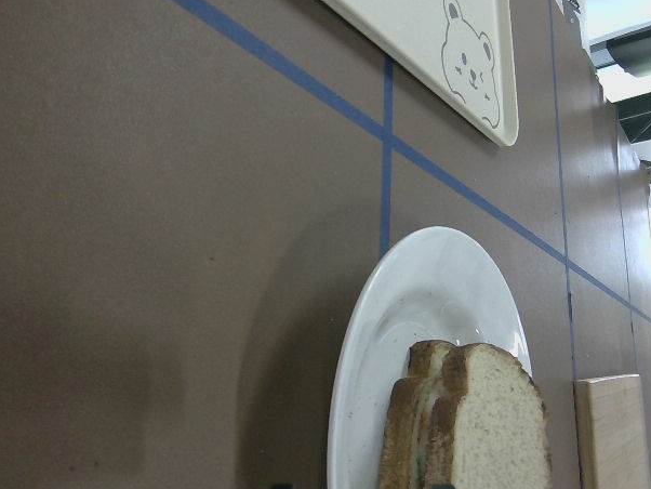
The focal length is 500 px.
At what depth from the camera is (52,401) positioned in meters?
0.148

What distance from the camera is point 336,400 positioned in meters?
0.190

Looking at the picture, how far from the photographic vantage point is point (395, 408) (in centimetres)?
25.9

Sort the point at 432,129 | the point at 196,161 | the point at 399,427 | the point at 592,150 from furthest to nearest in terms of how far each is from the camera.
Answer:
the point at 592,150, the point at 432,129, the point at 399,427, the point at 196,161

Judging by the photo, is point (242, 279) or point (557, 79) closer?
point (242, 279)

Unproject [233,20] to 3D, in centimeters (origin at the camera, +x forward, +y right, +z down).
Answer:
(22.2, -4.1, -10.0)

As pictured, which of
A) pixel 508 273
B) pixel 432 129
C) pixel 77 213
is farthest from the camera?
pixel 508 273

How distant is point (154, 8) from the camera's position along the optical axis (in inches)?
7.52

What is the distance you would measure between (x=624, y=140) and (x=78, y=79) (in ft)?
3.908

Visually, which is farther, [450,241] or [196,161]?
[450,241]

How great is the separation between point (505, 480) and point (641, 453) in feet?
2.117

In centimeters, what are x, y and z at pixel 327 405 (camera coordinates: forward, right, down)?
(24.1, 0.1, 7.7)

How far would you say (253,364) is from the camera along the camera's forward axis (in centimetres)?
20.9

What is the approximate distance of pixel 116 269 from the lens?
0.168 meters

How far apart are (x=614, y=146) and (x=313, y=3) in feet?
2.999

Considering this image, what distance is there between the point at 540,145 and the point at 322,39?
39.1 cm

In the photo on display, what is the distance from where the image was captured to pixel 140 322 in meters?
0.172

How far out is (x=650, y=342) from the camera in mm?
1038

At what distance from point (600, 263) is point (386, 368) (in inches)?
24.25

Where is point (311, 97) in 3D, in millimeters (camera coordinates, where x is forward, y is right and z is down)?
(260, -7, -76)

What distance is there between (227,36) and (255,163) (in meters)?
0.057

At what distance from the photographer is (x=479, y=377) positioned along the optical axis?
0.839ft

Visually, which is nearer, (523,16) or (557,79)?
(523,16)
